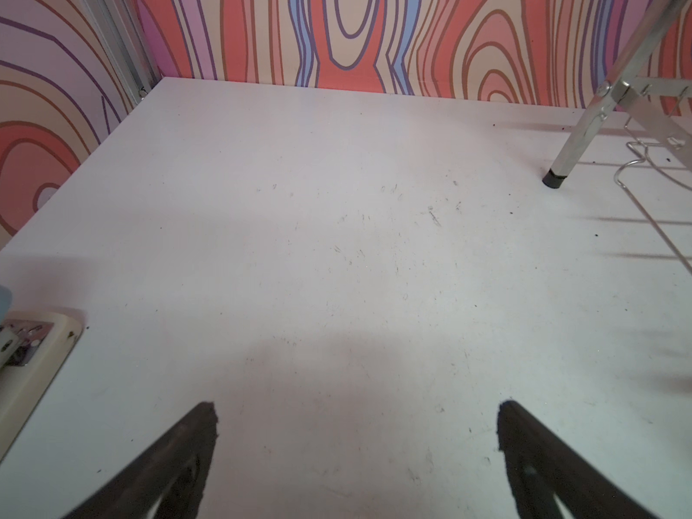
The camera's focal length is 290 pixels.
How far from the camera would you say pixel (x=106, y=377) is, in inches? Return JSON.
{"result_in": 6.3}
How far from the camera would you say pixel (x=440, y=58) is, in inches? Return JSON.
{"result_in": 14.6}
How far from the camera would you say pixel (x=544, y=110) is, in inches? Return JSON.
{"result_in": 14.2}
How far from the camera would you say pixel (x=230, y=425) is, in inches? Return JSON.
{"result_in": 5.9}
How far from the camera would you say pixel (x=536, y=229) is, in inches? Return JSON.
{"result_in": 9.2}
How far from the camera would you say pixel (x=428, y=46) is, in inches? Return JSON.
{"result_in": 14.3}
